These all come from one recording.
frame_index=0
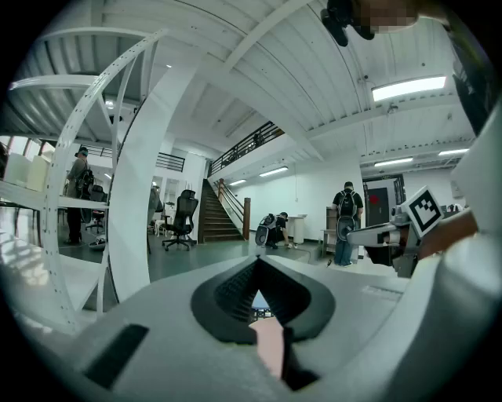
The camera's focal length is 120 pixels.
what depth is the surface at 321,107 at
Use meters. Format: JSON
{"estimate_m": 1.61}

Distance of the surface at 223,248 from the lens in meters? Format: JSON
{"estimate_m": 2.40}

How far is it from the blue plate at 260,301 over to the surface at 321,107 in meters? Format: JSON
{"estimate_m": 2.62}

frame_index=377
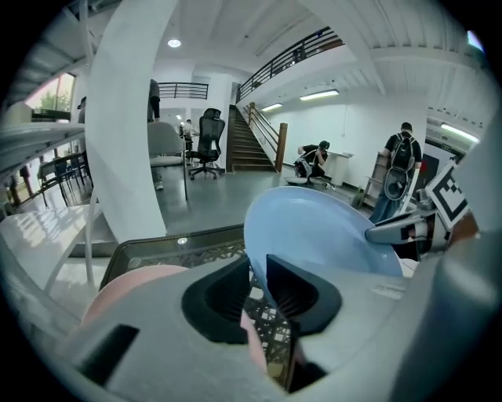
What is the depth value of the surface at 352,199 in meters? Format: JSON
{"estimate_m": 1.98}

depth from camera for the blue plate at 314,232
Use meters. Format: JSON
{"estimate_m": 0.16}

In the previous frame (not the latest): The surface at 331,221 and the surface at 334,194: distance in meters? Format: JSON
{"estimate_m": 0.73}

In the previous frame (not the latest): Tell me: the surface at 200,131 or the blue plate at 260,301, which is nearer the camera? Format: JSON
{"estimate": "blue plate at 260,301"}

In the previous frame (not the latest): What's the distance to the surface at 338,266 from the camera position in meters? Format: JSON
{"estimate_m": 1.96}

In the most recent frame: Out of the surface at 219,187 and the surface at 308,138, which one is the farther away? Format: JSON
{"estimate": "surface at 308,138"}

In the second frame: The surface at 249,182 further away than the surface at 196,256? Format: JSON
{"estimate": true}

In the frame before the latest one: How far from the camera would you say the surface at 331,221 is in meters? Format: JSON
{"estimate_m": 2.87}

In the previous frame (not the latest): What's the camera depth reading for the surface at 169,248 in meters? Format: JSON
{"estimate_m": 1.88}

